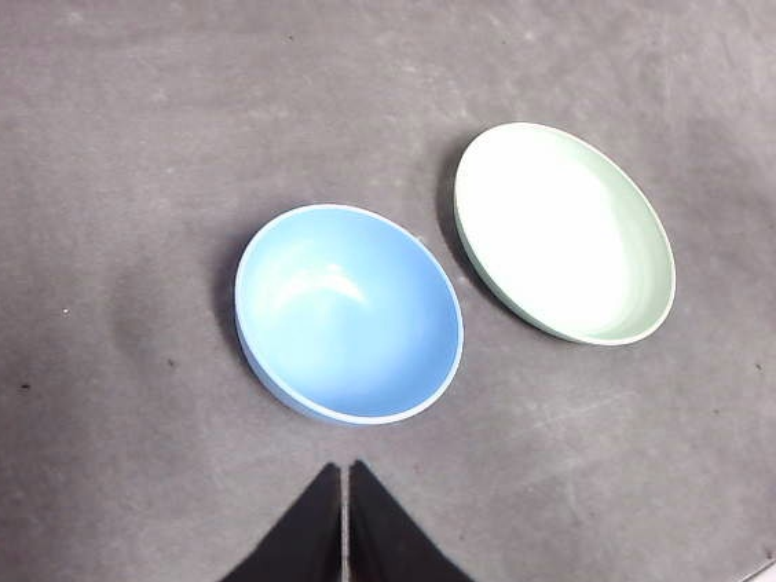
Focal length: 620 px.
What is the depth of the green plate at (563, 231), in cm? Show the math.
Physical span ≈ 20.0 cm
Opposite edges: (469, 144), (655, 329)
Apparent span = √((655 - 469)² + (329 - 144)²) = 262 px
Distance = focal length × physical span / apparent span = 620 × 20.0 / 262 = 47.3 cm
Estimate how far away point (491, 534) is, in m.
0.382
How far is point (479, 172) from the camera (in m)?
0.497
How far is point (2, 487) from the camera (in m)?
0.301
